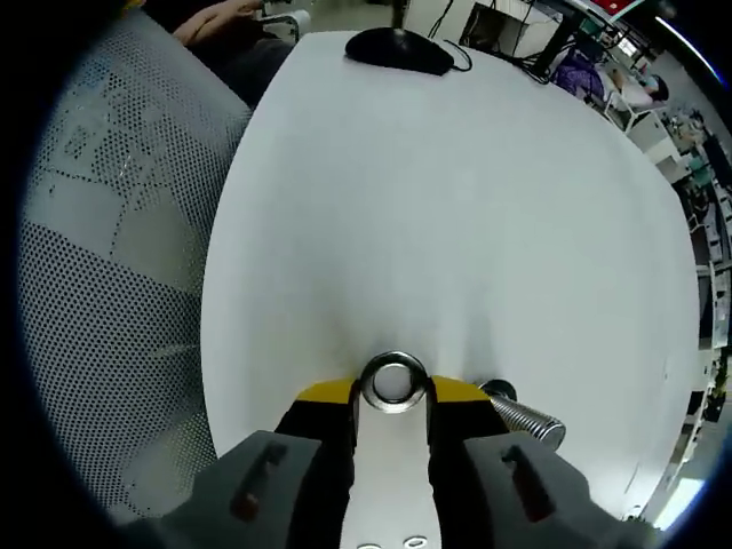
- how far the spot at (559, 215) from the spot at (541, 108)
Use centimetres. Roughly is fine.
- Just about 17 centimetres.
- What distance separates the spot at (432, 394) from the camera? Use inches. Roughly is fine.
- Depth: 4 inches.
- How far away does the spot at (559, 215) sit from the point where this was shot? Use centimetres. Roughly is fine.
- Maybe 16 centimetres.
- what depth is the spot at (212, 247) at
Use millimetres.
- 131 millimetres or so.
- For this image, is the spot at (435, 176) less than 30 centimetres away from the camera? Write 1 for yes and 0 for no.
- 1
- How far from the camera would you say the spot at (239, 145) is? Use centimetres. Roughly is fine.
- Around 15 centimetres.
